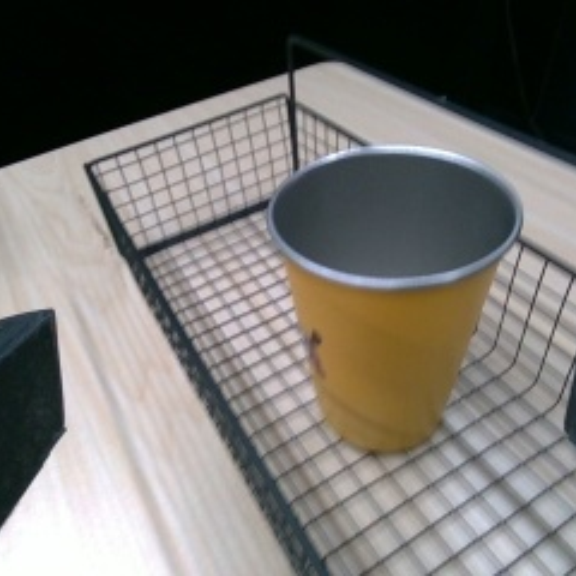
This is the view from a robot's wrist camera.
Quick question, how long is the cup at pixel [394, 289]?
Approximately 0.11 m.

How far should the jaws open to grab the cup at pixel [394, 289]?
Approximately 0.07 m.

